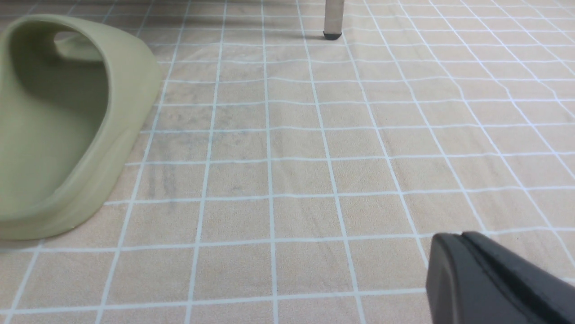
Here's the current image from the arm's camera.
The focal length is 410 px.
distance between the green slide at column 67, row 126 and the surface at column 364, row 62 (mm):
296
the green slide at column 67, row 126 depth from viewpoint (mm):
318
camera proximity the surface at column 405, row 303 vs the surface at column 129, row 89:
surface at column 405, row 303
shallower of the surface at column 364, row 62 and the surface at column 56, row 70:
surface at column 56, row 70
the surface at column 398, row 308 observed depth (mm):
236
